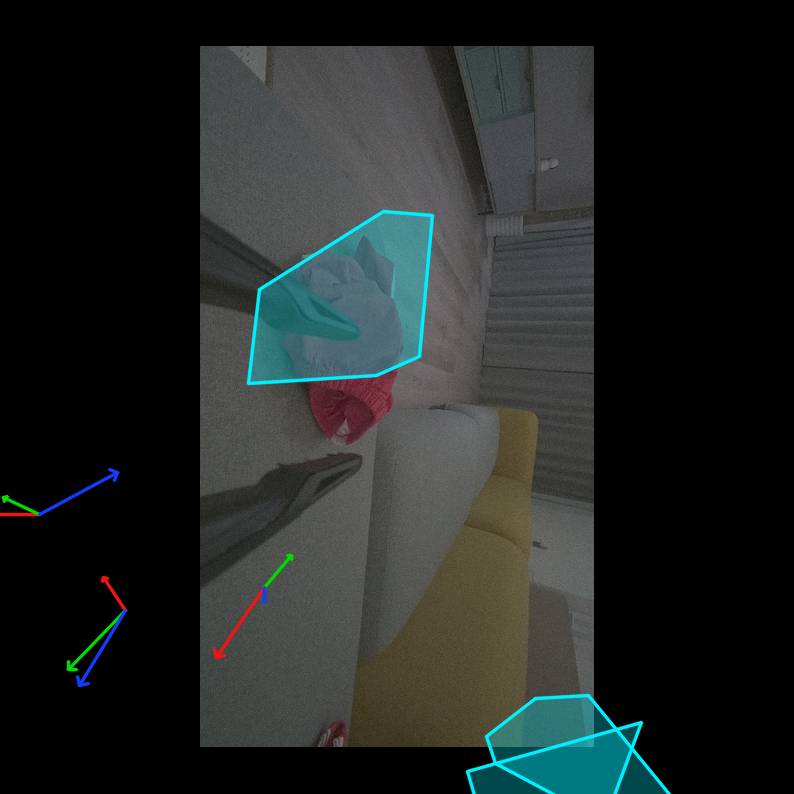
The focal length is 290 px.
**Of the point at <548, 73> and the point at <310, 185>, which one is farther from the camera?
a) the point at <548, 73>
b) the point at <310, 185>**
a) the point at <548, 73>

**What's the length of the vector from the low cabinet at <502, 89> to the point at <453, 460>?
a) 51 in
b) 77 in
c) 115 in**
b) 77 in

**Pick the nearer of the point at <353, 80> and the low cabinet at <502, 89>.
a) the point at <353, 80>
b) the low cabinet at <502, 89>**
a) the point at <353, 80>

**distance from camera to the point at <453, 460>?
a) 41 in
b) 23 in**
a) 41 in

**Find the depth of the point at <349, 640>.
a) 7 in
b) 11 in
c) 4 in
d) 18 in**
d) 18 in

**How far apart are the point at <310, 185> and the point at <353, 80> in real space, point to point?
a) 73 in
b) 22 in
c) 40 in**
c) 40 in

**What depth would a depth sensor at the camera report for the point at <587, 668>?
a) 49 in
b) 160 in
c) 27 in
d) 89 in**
a) 49 in

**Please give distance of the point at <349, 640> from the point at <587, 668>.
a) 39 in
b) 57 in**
b) 57 in

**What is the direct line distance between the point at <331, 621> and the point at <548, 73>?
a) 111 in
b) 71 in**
a) 111 in

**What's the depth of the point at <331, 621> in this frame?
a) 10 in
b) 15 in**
b) 15 in

